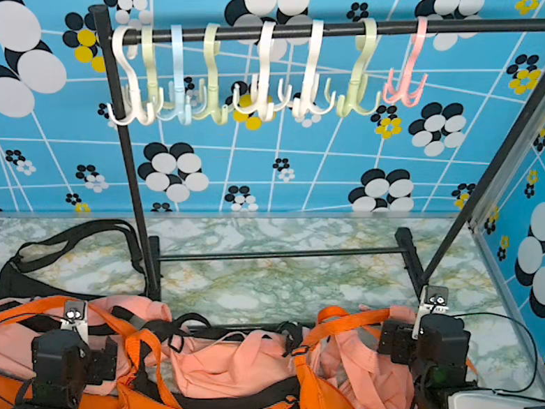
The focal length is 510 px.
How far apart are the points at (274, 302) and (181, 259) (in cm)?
22.4
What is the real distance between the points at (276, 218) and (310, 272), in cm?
17.7
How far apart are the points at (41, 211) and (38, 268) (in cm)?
20.1
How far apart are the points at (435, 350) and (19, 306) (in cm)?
72.8
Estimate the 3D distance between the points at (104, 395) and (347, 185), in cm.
74.4
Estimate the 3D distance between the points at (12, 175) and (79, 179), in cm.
15.3
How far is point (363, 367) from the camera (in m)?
0.886
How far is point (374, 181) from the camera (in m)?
1.204
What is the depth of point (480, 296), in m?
1.079
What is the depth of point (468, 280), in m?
1.111
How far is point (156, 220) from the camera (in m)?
1.230
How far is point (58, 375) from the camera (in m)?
0.702
